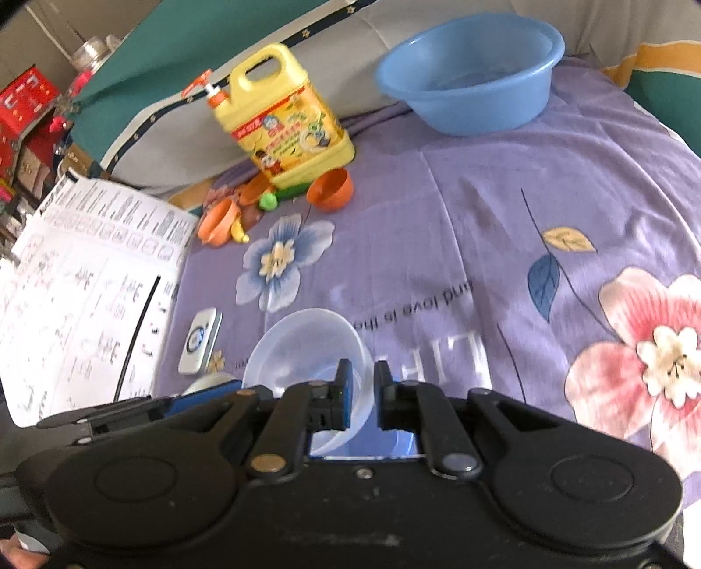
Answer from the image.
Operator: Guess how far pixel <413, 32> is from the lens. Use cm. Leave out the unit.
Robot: 42.1
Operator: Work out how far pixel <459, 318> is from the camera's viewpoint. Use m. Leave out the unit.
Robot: 0.265
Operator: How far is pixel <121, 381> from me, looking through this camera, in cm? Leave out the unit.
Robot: 44.6
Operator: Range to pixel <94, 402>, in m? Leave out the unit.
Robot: 0.398
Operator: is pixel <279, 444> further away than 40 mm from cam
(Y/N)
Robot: Y
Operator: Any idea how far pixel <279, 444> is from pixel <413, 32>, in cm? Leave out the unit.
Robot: 60.2
